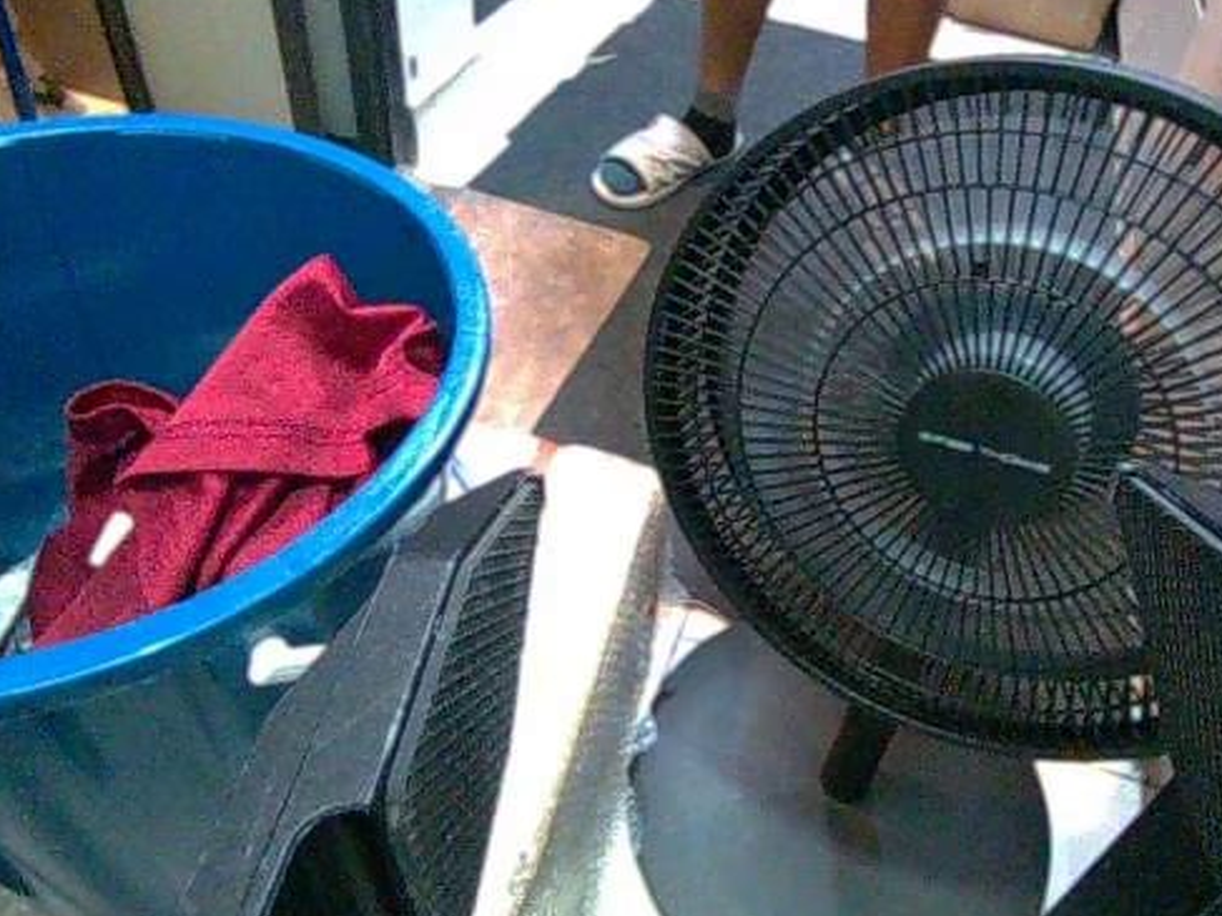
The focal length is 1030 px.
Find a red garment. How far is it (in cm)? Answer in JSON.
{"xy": [224, 473], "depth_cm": 41.2}
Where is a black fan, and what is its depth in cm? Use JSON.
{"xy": [987, 284], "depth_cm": 44.0}
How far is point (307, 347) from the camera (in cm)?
44.2
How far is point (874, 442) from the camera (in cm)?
48.7
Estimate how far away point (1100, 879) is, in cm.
68.8
